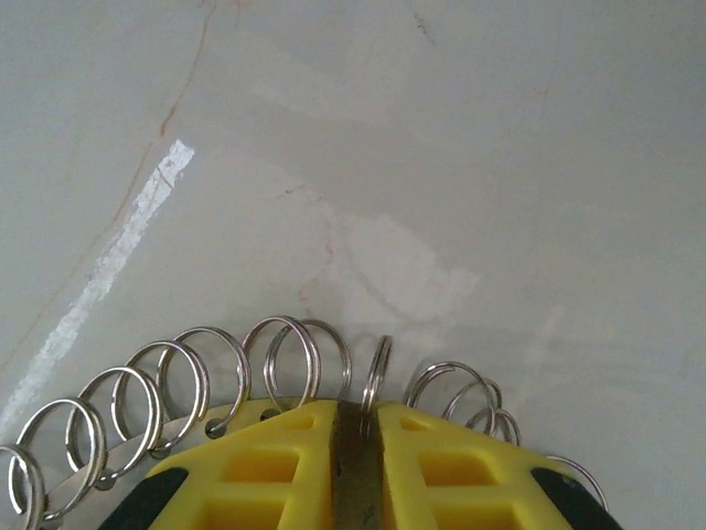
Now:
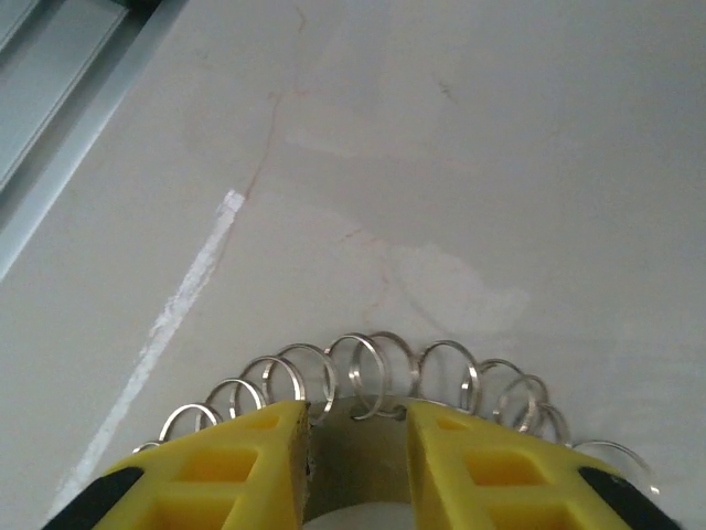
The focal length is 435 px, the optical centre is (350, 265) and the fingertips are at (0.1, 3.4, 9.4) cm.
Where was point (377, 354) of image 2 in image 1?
[307, 344]
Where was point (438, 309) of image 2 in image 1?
[387, 291]
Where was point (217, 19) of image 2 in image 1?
out of view
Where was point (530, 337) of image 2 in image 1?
[487, 333]
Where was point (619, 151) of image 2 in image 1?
[607, 124]
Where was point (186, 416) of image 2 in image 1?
[56, 413]
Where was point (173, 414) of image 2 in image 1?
[39, 410]
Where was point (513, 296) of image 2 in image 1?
[471, 283]
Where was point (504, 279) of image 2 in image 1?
[463, 263]
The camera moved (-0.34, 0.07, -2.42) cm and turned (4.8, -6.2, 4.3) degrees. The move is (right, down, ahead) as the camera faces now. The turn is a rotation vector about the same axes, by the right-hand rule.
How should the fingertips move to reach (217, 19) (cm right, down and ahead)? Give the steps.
Same point in image 1: out of view, so can't triangulate
Depth by eye ≈ 15.1 cm
Right of the camera = (x − centre x) × depth ÷ focal length = (217 − 350) × 15.1 ÷ 435 = -4.6 cm
Down from the camera = (y − centre y) × depth ÷ focal length = (19 − 265) × 15.1 ÷ 435 = -8.5 cm
From the fingertips = (right, down, depth) − fingertips = (-4.6, -8.5, 15.1) − (0.1, 3.4, 9.4) = (-4.7, -11.9, 5.7) cm
Between the fingers? no
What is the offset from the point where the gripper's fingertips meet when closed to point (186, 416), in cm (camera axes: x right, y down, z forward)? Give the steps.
Same point in image 1: (56, 413)
Lens distortion: small
Without the rotation = (56, 413) rotated by (-4.8, 6.2, -4.3) degrees = (124, 464)
Shift in x = 124 − 186 = -62 px
Pixels from centre = 124 − 350 = -226 px
Depth = (focal length × move right − pixels from centre × move ahead) ÷ shift = (435 × (-0.34) − (-226) × (-2.42)) ÷ (-62) = (-147.9 − 546.92) ÷ (-62) = -694.82 ÷ (-62) = 11.2 cm
Right of the camera = (x − centre x) × depth ÷ focal length = (186 − 350) × 11.2 ÷ 435 = -4.2 cm
Down from the camera = (y − centre y) × depth ÷ focal length = (416 − 265) × 11.2 ÷ 435 = 3.9 cm
From the fingertips = (right, down, depth) − fingertips = (-4.2, 3.9, 11.2) − (0.1, 3.4, 9.4) = (-4.3, 0.5, 1.8) cm
Between the fingers? maybe
